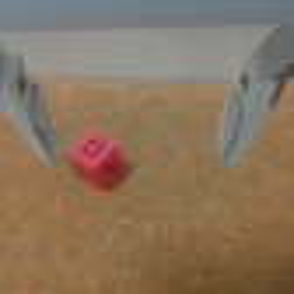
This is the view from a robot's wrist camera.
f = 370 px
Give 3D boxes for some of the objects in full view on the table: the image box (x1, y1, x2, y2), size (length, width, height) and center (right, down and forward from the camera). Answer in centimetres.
- red letter cube: [66, 130, 122, 189], [3.6, 3.3, 3.6], [-4.5, 1.4, 33.7] cm

